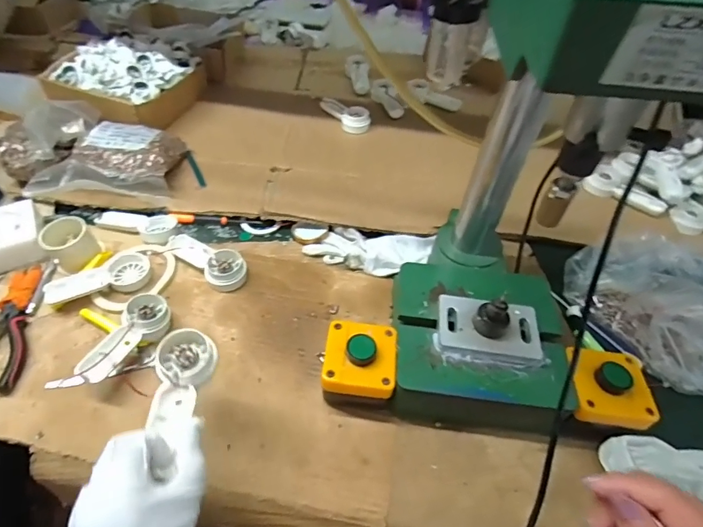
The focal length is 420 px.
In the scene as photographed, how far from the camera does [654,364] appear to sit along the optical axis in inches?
18.36

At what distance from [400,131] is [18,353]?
612 mm

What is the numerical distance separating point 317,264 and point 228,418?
0.21 meters

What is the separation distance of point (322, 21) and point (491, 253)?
2.918 ft

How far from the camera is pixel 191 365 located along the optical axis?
0.34m

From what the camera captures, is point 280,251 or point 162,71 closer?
point 280,251

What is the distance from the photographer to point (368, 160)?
0.67 meters

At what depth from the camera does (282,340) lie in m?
0.47

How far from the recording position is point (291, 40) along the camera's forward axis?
3.243ft

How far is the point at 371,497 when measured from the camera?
0.38 metres

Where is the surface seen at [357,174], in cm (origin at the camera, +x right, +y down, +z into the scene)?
(0.9, -13.7, 65.0)

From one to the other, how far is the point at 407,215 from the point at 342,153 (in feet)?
0.59

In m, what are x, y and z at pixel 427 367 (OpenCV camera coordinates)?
(0.071, 0.098, 0.401)

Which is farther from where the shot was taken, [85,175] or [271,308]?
[85,175]

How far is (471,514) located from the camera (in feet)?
1.24

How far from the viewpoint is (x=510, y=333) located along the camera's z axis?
0.42 metres

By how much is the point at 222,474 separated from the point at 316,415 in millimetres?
101

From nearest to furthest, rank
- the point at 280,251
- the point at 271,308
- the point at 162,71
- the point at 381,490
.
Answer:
the point at 381,490
the point at 271,308
the point at 280,251
the point at 162,71

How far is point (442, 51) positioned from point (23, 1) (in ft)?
3.17

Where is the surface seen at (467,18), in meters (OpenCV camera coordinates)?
(0.086, -0.183, 0.319)

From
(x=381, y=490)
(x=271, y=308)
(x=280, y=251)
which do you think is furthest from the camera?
(x=280, y=251)

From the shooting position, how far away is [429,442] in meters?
0.41

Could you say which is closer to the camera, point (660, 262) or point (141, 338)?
point (141, 338)
